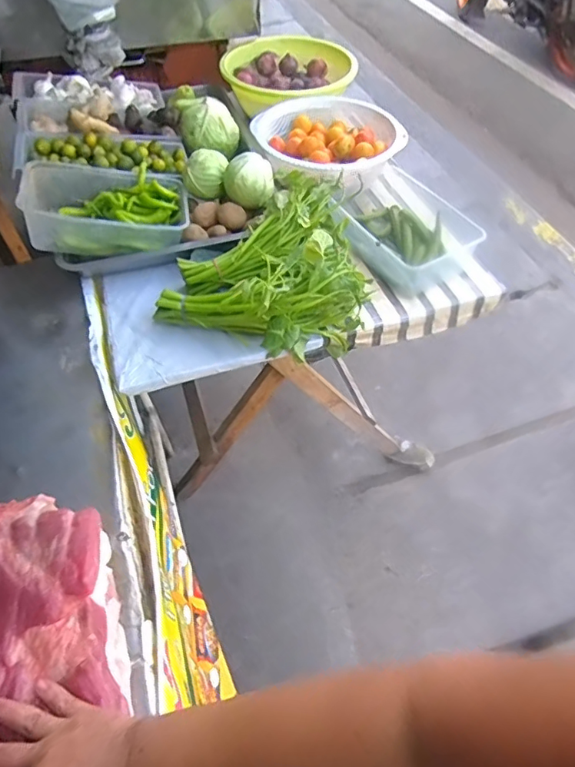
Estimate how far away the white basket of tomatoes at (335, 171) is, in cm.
97.9
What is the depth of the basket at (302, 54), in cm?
114.7
